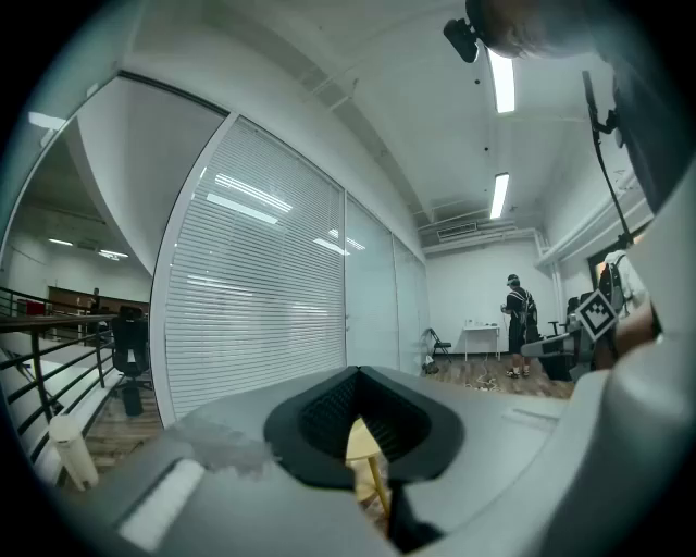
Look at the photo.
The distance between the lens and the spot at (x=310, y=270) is 111.7cm.
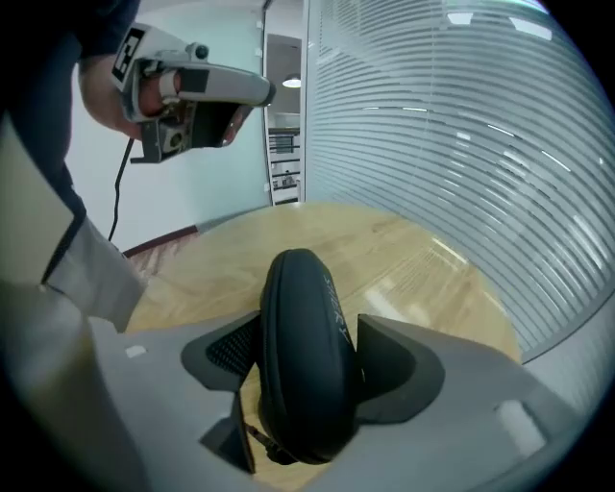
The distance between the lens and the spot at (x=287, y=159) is 200.1cm.
